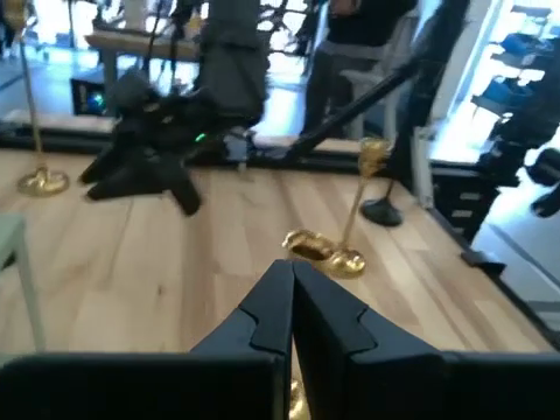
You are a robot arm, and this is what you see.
How much more distant than the surface at column 40, row 204 is the surface at column 48, row 39 (mm)?

3103 millimeters

Hey, which is nearer the camera, the surface at column 56, row 316 or the surface at column 358, row 29?

the surface at column 56, row 316

How far would I have to move to get from the surface at column 133, row 43 to the surface at column 358, row 29 in a straight line (mm)?

1137 millimeters

